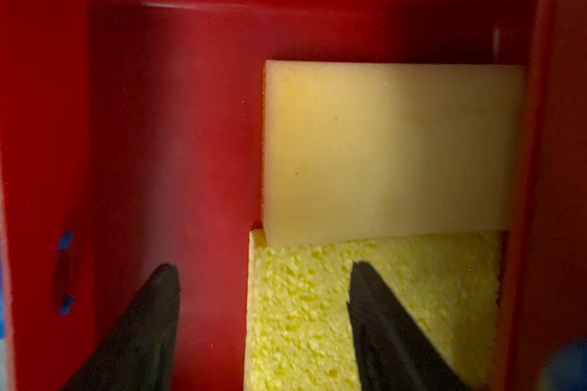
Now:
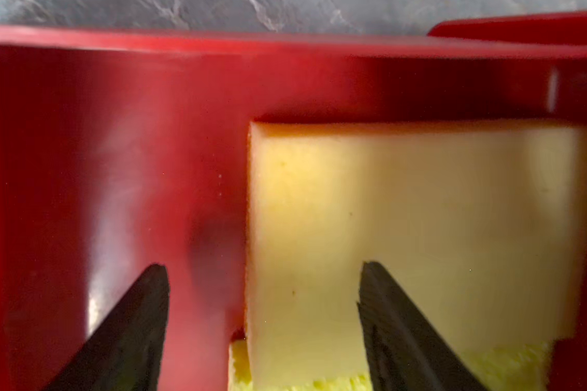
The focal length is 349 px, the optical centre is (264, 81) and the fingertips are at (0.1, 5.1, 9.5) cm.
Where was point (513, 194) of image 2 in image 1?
[457, 112]
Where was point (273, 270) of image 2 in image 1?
[282, 156]
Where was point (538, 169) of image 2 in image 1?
[476, 94]
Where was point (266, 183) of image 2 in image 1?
[276, 95]
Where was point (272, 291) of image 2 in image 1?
[281, 174]
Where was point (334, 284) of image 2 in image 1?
[325, 169]
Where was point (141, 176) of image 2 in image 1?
[189, 100]
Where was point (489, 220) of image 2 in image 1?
[440, 130]
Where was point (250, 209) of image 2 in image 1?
[265, 123]
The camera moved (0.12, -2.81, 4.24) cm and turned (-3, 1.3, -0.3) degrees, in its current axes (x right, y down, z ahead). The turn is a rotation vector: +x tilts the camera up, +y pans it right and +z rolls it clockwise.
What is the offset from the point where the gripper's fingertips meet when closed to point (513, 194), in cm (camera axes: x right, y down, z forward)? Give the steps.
Match in image 1: (457, 112)
Lens distortion: small
Without the rotation = (457, 112) rotated by (3, -1.3, 0.3) degrees = (446, 94)
Disparity in y = 94 - 194 = -100 px
Pixels from centre = 94 - 81 = 13 px
Depth = (focal length * move down - pixels from centre * move ahead) / disparity = (349 * (-2.81) - 13 * 4.24) / (-100) = (-980.69 - 55.12) / (-100) = -1035.81 / (-100) = 10.4 cm
Right of the camera: about 7.4 cm
Down from the camera: about 3.2 cm
Offset = (right, down, depth) - fingertips = (7.4, 3.2, 10.4) - (0.1, 5.1, 9.5) = (7.3, -1.9, 0.9) cm
Between the fingers? no
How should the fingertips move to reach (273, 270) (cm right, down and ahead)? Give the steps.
Match in image 1: (282, 156)
Lens distortion: small
Without the rotation = (282, 156) rotated by (3, -1.3, 0.3) degrees = (274, 137)
Disparity in y = 137 - 270 = -133 px
Pixels from centre = 137 - 81 = 56 px
Depth = (focal length * move down - pixels from centre * move ahead) / disparity = (349 * (-2.81) - 56 * 4.24) / (-133) = (-980.69 - 237.44) / (-133) = -1218.13 / (-133) = 9.2 cm
Right of the camera: about 0.2 cm
Down from the camera: about 4.7 cm
Offset = (right, down, depth) - fingertips = (0.2, 4.7, 9.2) - (0.1, 5.1, 9.5) = (0.1, -0.4, -0.3) cm
Between the fingers? yes
